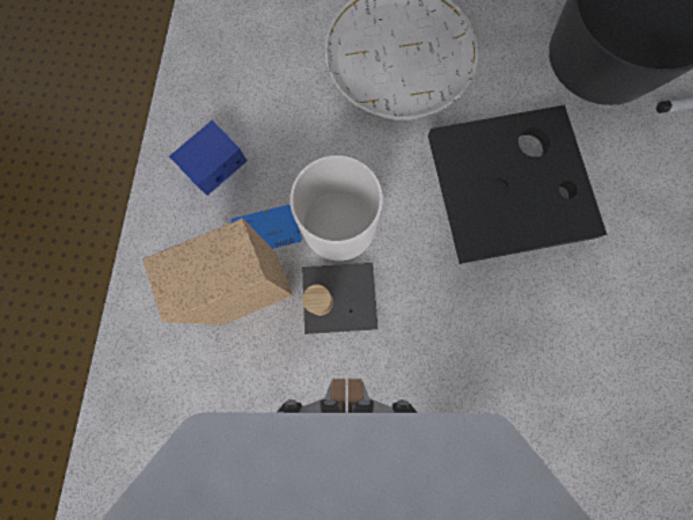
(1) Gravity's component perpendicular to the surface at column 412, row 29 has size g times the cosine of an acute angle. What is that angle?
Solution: 0°
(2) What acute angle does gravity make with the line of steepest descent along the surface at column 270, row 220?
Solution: 90°
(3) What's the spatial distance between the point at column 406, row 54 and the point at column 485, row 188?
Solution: 227 mm
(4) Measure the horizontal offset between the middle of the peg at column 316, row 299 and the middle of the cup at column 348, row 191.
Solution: 105 mm
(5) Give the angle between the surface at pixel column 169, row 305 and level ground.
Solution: 0°
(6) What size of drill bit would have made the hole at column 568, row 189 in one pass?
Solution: 24 mm
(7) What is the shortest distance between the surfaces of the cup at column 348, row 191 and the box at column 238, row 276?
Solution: 41 mm
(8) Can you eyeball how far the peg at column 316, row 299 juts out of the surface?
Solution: 52 mm
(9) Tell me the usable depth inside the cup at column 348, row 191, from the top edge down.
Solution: 96 mm
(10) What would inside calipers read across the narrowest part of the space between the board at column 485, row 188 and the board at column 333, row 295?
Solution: 109 mm
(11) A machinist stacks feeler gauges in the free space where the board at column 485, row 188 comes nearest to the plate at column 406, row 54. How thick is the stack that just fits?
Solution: 19 mm
